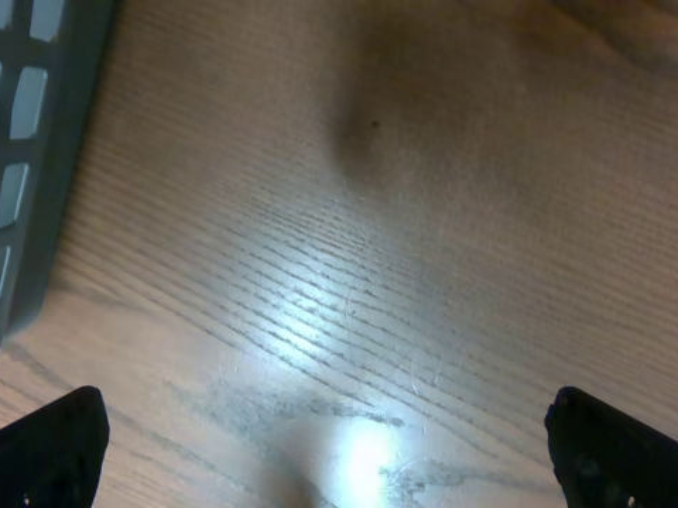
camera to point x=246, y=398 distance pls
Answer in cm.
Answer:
~23.6cm.
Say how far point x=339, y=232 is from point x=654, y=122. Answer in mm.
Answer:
~133mm.
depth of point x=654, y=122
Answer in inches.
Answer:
~7.2in.
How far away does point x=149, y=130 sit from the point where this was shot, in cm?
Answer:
~21.1cm.
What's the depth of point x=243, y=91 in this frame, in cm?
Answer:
~20.1cm.
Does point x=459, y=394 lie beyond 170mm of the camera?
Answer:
Yes.
